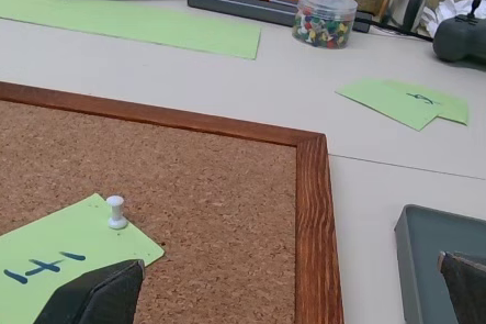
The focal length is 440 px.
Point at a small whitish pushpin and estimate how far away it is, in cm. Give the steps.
Position in the image: (116, 222)
Endpoints: (115, 195), (119, 229)
Apparent size = sqrt((119 - 115)^2 + (229 - 195)^2) = 34 px
Actual size ≈ 1.4 cm
Depth = focal length * actual size / apparent size = 440 * 1.4 / 34 = 18.1 cm
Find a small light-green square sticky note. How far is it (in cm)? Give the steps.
Position in the image: (370, 92)
Endpoints: (350, 84), (432, 119)
Apparent size = sqrt((432 - 350)^2 + (119 - 84)^2) = 89 px
Actual size ≈ 7.3 cm
Depth = focal length * actual size / apparent size = 440 * 7.3 / 89 = 36.1 cm
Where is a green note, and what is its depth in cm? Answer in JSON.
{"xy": [123, 19], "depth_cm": 40.7}
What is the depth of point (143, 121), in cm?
24.5
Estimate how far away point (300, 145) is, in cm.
24.9
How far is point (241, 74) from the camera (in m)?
0.349
